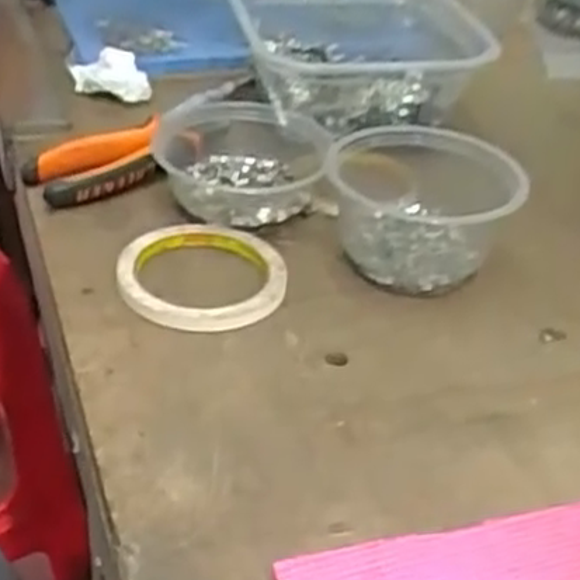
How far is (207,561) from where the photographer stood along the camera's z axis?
41.4 centimetres

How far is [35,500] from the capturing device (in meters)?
1.332

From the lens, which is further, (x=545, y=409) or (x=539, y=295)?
(x=539, y=295)

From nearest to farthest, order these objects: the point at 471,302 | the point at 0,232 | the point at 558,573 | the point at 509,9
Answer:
the point at 558,573
the point at 471,302
the point at 509,9
the point at 0,232

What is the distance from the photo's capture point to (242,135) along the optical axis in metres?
0.685

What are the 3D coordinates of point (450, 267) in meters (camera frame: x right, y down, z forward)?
(0.094, -0.013, 0.588)

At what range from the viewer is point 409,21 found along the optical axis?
79.4 cm

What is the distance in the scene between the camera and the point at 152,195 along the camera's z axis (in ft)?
2.094

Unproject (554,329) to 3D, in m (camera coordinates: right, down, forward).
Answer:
(0.152, 0.023, 0.571)

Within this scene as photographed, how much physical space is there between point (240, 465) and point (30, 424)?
0.852 meters

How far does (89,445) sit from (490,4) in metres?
0.643

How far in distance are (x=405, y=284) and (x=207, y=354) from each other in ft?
0.433

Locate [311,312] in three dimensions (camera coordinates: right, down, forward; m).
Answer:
(0.012, 0.013, 0.563)

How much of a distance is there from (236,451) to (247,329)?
3.77 inches

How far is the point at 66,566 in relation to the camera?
1427 mm

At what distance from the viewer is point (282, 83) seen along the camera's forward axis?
70.5cm

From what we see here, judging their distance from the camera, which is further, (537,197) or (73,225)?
(537,197)

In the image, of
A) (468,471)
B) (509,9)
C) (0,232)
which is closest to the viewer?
(468,471)

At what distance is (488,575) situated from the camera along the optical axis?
0.402 meters

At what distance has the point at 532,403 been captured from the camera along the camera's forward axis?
51.5 centimetres

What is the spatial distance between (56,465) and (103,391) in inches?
33.69

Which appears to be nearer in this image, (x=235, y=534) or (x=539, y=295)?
(x=235, y=534)

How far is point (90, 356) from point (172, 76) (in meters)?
0.365
